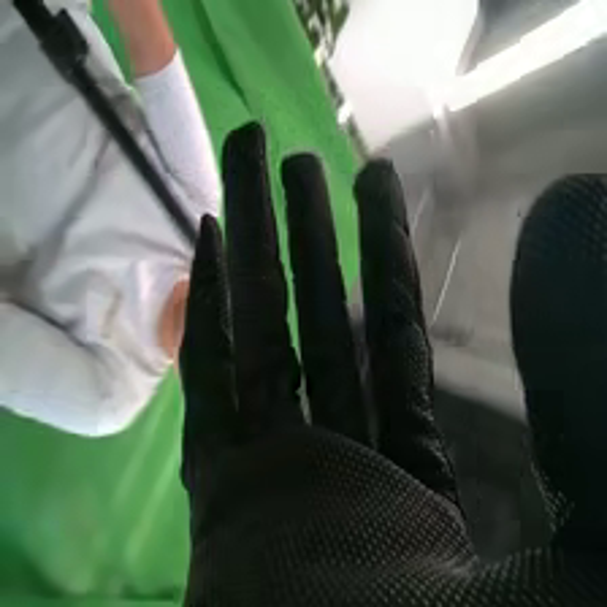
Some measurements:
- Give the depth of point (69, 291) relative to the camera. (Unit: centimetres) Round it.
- Point (69, 291) sits about 61 centimetres away.
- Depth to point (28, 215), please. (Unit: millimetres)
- Roughly 560 millimetres from the viewpoint.
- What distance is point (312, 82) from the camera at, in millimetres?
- Depth: 1245 millimetres.
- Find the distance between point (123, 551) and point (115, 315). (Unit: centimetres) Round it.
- Somewhere around 62 centimetres.
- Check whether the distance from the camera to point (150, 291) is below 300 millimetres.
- no
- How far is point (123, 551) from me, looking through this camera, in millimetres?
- It's about 1021 millimetres away.
